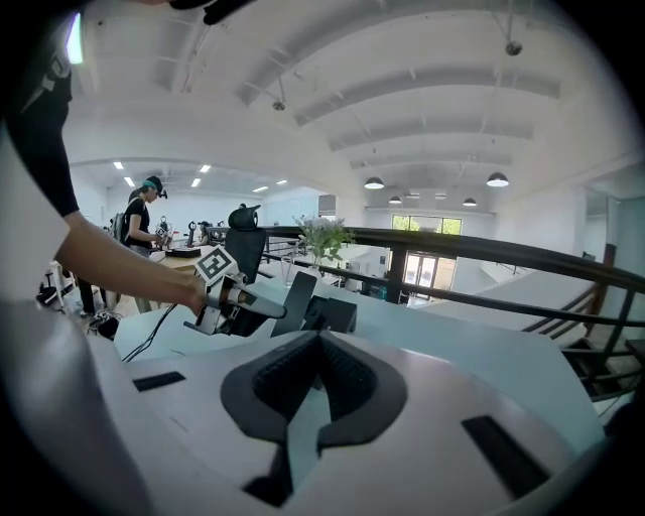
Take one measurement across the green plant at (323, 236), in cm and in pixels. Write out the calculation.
Physical size ≈ 17.1 cm
Edges: (304, 241), (350, 231)
Size in pixels = sqrt((350 - 304)^2 + (241 - 231)^2) = 47 px
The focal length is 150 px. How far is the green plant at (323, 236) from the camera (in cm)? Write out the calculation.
Depth = focal length * physical size / size in pixels = 150 * 17.1 / 47 = 54.6 cm
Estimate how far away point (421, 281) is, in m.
6.412
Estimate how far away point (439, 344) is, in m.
0.312
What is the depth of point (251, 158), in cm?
284.7
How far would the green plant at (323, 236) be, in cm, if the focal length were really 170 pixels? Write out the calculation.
Depth = focal length * physical size / size in pixels = 170 * 17.1 / 47 = 61.9 cm
